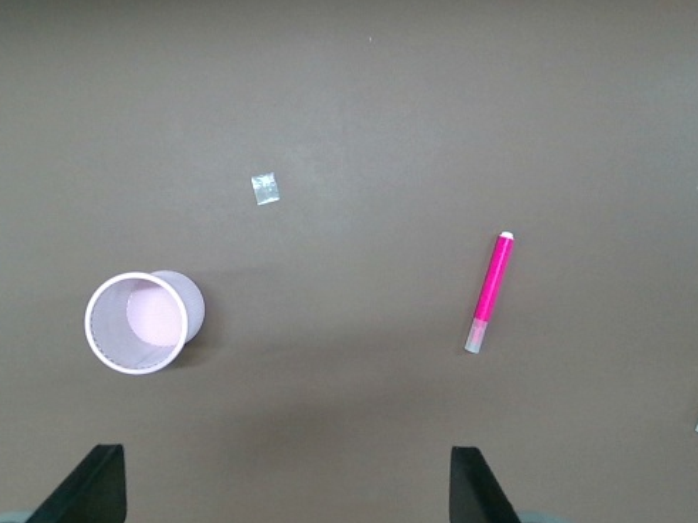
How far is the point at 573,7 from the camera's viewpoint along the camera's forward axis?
22.73 inches

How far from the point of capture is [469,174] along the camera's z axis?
1.904 feet

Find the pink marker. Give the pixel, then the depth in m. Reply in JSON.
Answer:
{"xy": [489, 294], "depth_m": 0.581}

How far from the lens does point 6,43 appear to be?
53.7 cm

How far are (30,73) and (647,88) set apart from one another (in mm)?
642

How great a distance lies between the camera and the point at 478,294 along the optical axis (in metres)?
0.589

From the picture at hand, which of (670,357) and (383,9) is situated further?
(670,357)

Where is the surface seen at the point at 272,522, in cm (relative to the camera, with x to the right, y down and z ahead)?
(-8.3, 27.8, 58.7)

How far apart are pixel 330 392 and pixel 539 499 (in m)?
0.256

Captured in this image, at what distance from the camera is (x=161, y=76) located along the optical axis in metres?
0.550

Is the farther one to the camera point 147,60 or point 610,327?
point 610,327

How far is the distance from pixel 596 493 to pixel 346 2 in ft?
1.931

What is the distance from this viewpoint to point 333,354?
58.1 centimetres

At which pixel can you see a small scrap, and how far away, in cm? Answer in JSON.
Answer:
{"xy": [265, 188], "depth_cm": 56.5}

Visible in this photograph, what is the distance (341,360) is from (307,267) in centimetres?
10.4

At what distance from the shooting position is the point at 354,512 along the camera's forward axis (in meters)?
0.593

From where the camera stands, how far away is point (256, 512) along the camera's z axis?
586mm

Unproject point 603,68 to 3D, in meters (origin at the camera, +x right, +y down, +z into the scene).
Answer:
(0.267, -0.203, 0.584)

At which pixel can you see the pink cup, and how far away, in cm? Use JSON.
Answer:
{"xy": [141, 321], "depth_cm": 55.1}
